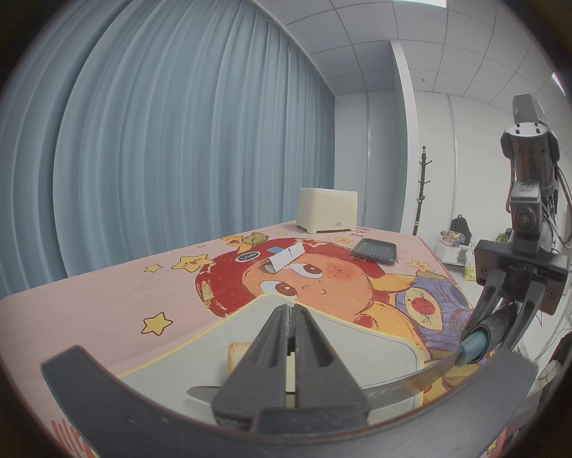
Q1. Let me check the distance from the surface at (274, 132) to the surface at (249, 276). (in centimetres)
A1. 133.7

Q2. Between the surface at (249, 276) and the surface at (326, 109), what's closest to the camera?
A2. surface at (249, 276)

Q3. Find the distance between the surface at (326, 109) and the surface at (363, 250). (in centimetres)
A3. 265.5

Q4. What depth does the camera see the surface at (182, 243) at, in centimetres?
A4. 76.4

Q5. which of the surface at (317, 180) and the surface at (274, 132) does the camera see from farther away
A5. surface at (317, 180)

